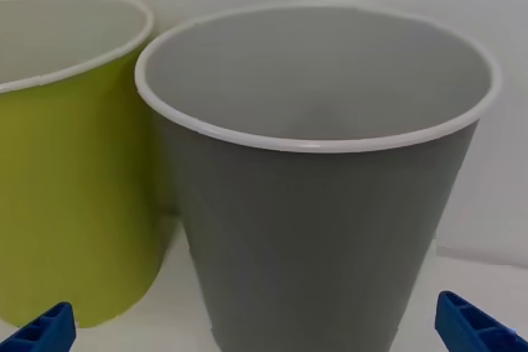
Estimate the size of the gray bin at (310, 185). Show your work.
Actual span ≈ 25.9 cm
Opposite edges: (212, 327), (347, 6)
Span in the image = √((347 - 212)² + (327 - 6)²) = 348 px
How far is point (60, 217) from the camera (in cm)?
33.0
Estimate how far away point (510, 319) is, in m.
0.403
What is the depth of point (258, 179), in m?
0.222
